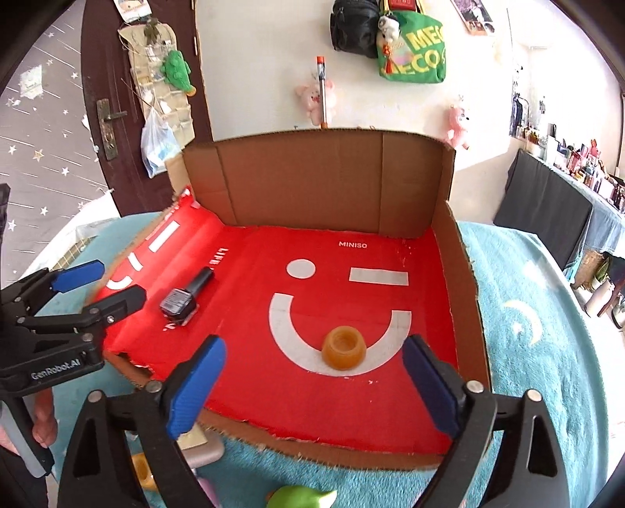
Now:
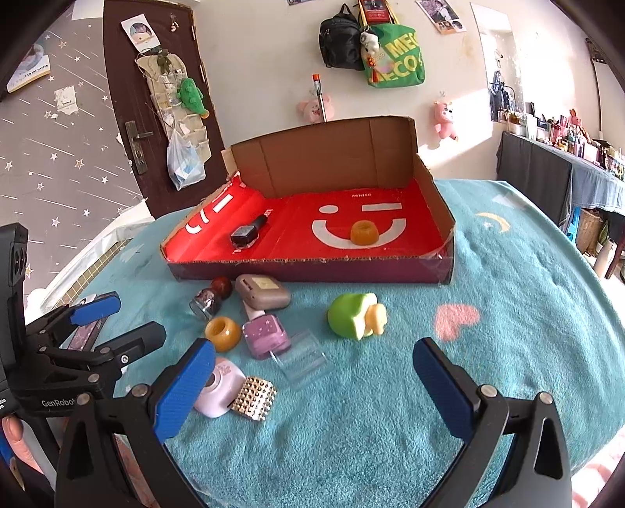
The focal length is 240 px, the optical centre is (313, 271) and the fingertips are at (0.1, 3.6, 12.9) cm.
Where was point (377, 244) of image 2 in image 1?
[360, 369]
